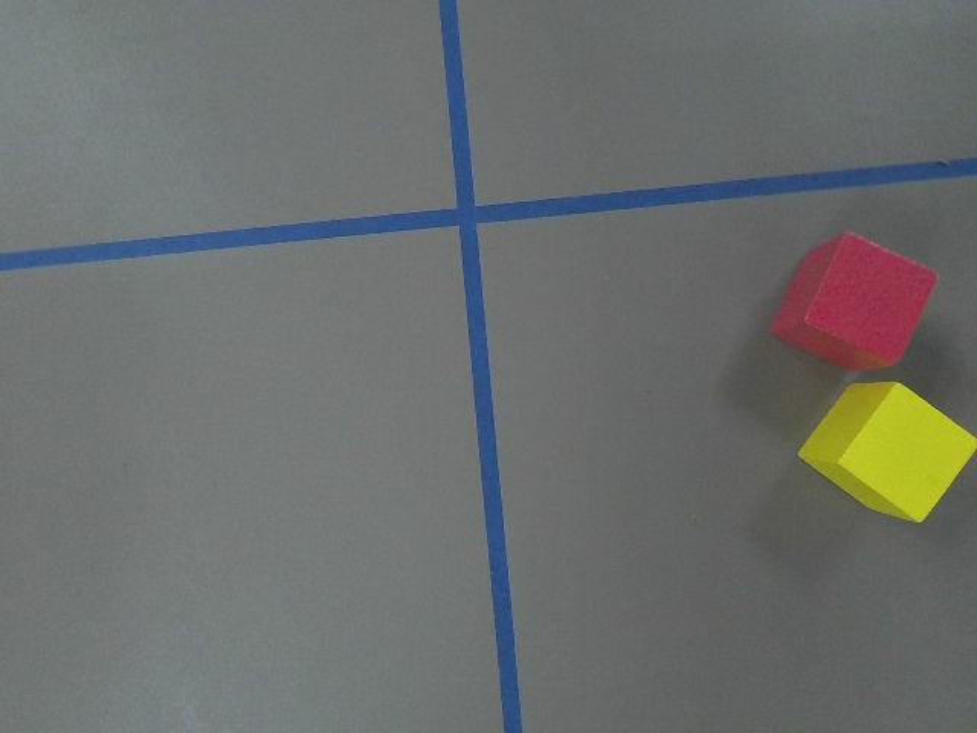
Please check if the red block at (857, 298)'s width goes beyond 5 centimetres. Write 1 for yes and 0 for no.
1
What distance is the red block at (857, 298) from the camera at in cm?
34.1 centimetres
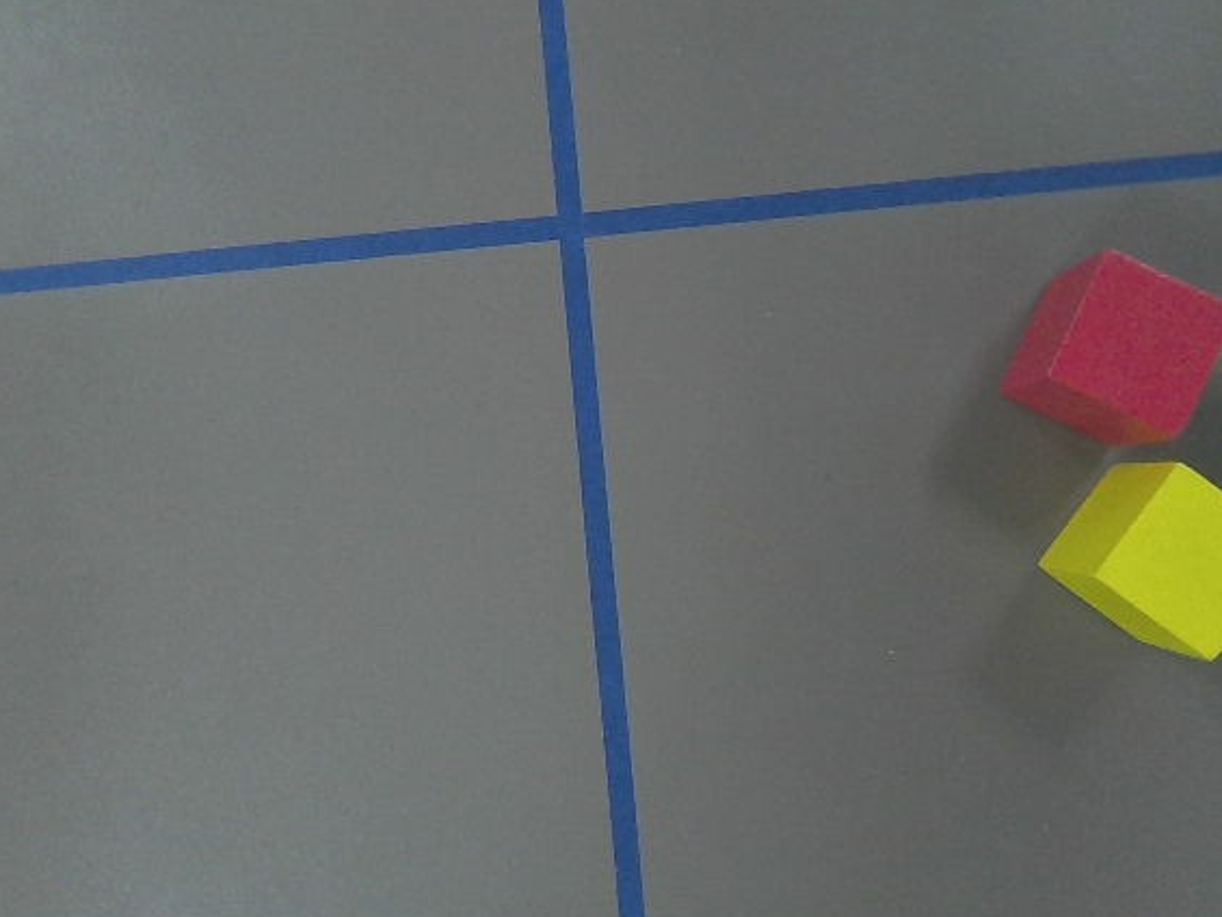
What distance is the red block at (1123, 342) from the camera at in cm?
34.1 centimetres
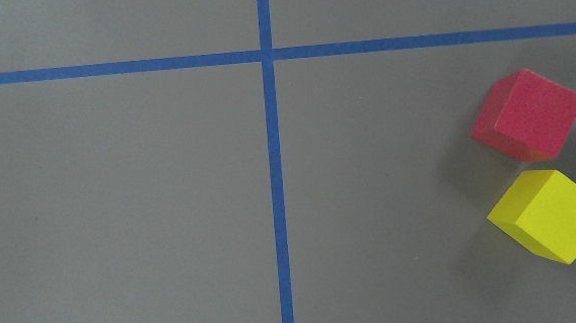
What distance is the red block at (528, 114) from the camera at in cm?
33.7 centimetres
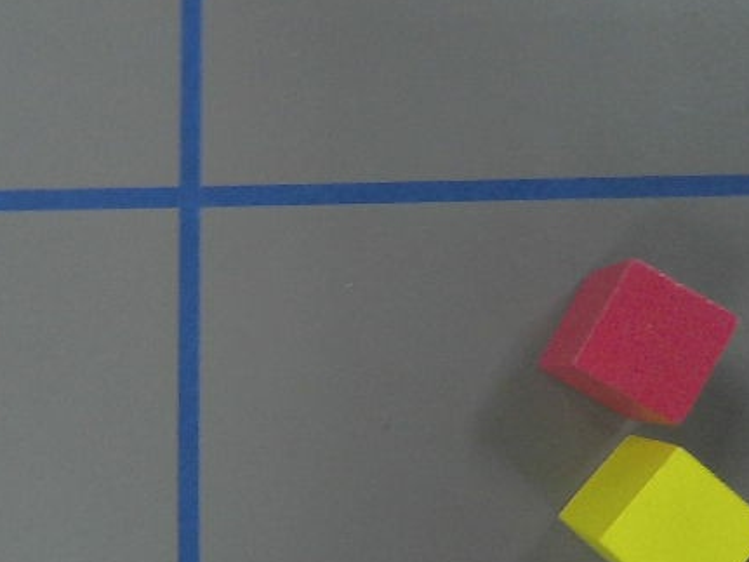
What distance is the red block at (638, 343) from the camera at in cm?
32.2 centimetres
